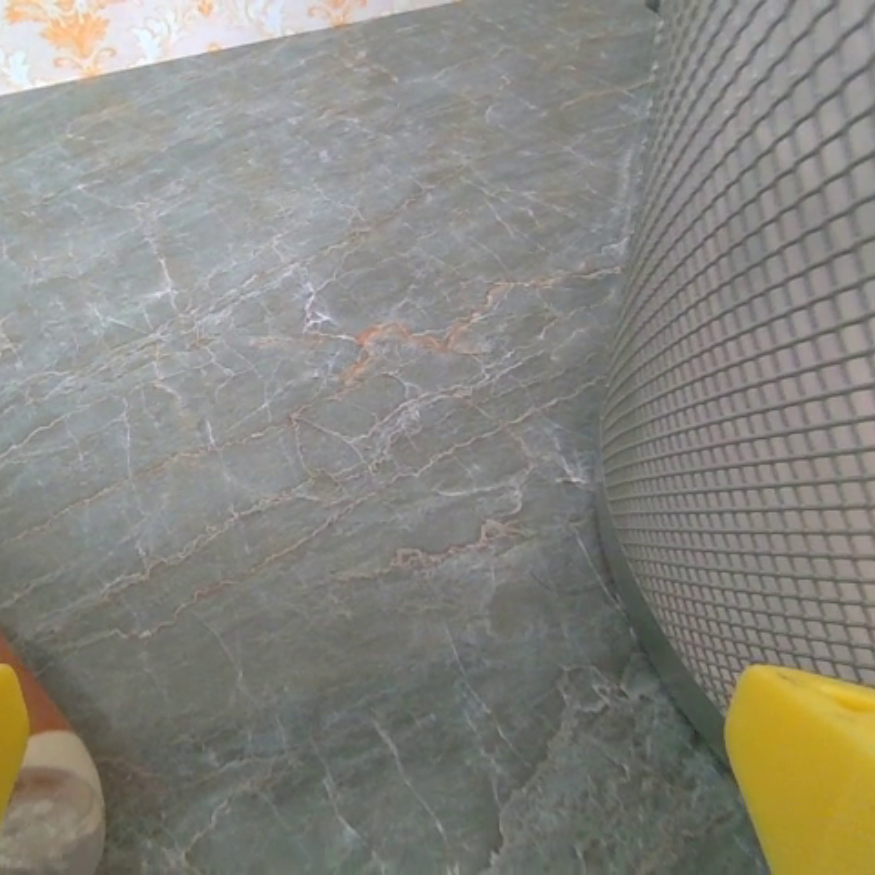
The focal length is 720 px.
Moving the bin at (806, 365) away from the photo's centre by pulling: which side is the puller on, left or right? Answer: right
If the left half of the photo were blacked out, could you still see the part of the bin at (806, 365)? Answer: yes
